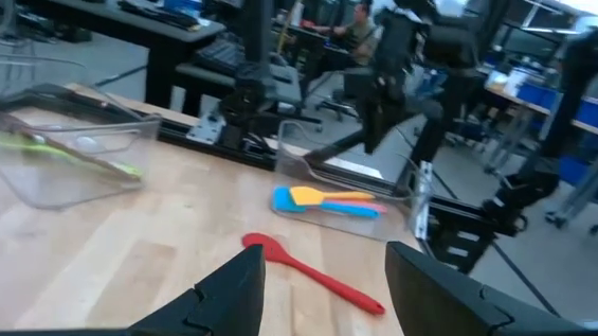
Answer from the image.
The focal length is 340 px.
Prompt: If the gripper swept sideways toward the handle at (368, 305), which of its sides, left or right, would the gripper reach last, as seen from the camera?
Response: right

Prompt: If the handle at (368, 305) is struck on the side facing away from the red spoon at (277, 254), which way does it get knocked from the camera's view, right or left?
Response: left

